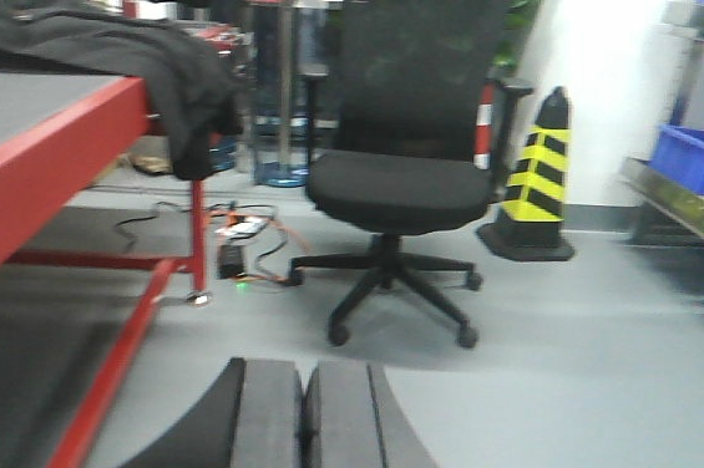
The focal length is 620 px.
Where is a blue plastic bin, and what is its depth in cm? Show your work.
Location: (677, 158)
Edge pixels: (675, 180), (685, 128)
Apparent size = sqrt((685 - 675)**2 + (180 - 128)**2) = 53 px
Actual size ~ 18.1 cm
Distance = focal length * actual size / apparent size = 620 * 18.1 / 53 = 211.7 cm
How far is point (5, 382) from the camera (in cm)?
151.0
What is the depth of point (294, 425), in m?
0.097
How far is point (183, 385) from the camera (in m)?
1.558
